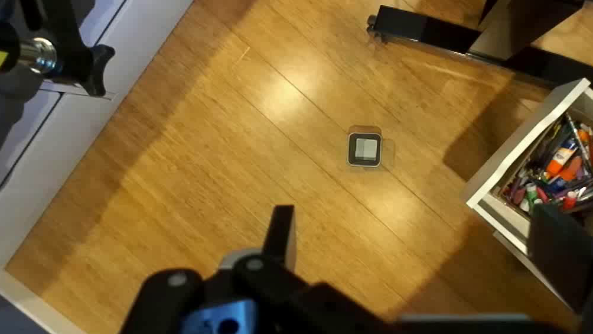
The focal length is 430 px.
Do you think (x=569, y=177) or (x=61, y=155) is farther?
(x=61, y=155)

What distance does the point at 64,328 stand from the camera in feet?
4.918

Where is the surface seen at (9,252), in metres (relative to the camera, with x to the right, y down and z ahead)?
(-0.960, 0.289, 1.529)

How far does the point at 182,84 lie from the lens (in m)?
1.368

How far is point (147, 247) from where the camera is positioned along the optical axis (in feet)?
4.732

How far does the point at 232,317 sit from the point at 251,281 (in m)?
0.011

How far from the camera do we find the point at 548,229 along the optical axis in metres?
0.138

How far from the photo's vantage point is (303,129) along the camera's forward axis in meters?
1.299

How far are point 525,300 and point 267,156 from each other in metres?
0.868

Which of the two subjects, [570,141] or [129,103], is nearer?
[570,141]

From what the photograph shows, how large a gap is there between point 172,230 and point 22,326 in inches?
22.25

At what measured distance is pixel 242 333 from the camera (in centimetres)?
11.6

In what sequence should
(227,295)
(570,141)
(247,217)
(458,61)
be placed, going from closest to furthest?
(227,295) < (570,141) < (458,61) < (247,217)

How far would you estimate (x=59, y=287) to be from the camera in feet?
5.046

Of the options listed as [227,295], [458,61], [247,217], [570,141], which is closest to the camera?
[227,295]

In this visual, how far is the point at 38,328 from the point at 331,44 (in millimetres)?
1302

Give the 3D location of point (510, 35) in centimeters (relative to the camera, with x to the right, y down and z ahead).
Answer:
(42.5, -26.2, 83.8)

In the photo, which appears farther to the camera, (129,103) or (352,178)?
(129,103)

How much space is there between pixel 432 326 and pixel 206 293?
0.191 ft

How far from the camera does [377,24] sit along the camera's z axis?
1.150 m

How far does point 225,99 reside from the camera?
52.79 inches

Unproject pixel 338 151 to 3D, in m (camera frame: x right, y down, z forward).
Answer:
(0.126, -0.047, 1.283)

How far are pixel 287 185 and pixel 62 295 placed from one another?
34.96 inches
